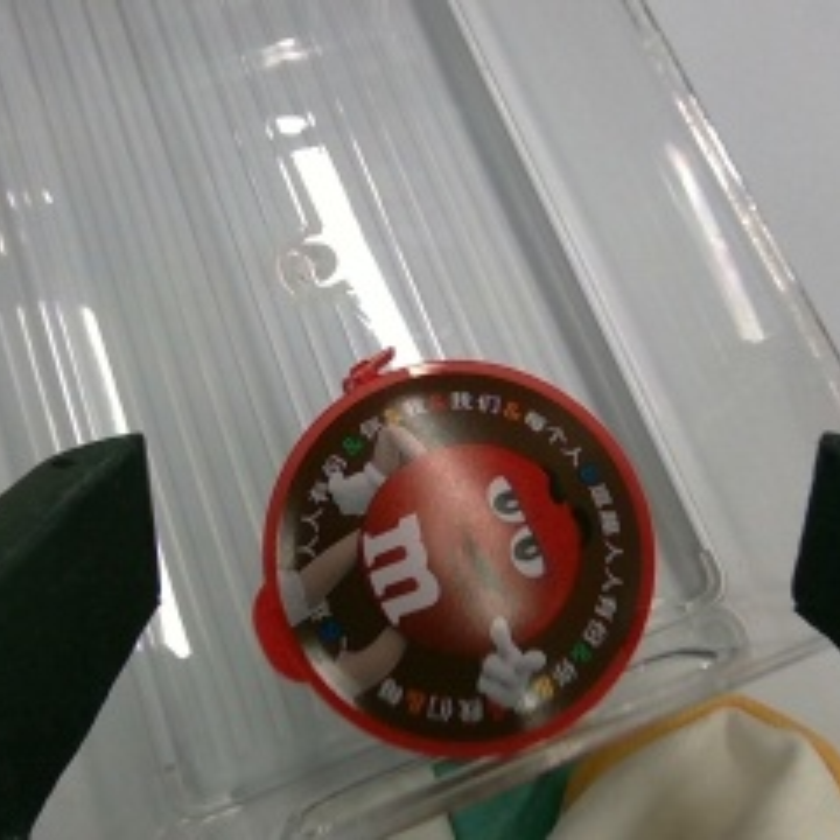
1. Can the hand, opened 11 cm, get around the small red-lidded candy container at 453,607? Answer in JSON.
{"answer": true}
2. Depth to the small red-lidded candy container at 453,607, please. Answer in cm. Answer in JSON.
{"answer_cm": 11.9}
